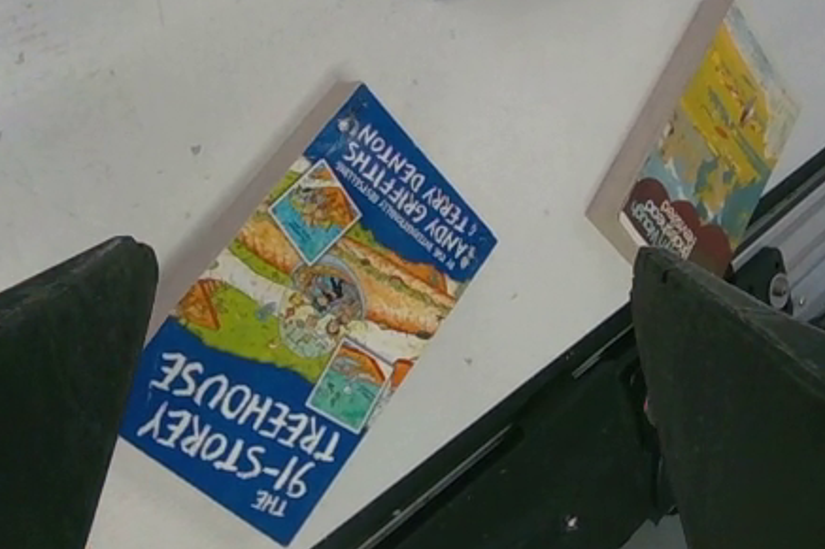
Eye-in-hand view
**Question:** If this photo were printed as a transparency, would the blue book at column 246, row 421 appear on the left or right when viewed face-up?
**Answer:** left

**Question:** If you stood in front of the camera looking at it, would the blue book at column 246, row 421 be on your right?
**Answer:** yes

